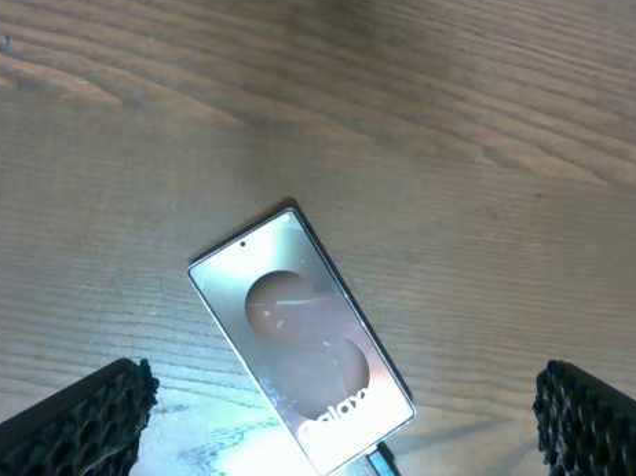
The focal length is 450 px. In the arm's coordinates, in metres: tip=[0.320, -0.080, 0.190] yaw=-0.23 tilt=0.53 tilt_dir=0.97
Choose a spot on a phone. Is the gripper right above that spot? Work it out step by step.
Phone: at (267, 282)
Spot straight below the gripper: (280, 291)
Gap right in the picture ~ -0.008 m
Gap up in the picture ~ 0.006 m
Picture right, in the arm's axes = (cos(yaw), sin(yaw)) = (cos(-0.23), sin(-0.23)) = (0.974, -0.228)
Picture up, in the arm's axes = (-sin(yaw), cos(yaw)) = (0.228, 0.974)
Move = gap right * picture right + gap up * picture up = -0.008 * (0.974, -0.228) + 0.006 * (0.228, 0.974) = (-0.006, 0.008) m
Target = tip + move = (0.320, -0.080) + (-0.006, 0.008) = (0.314, -0.072) m
Distance to move = sqrt((-0.006)**2 + 0.008**2) = 0.010 m
Lined up (within 0.02 m)? 0.010 < 0.02, so yes
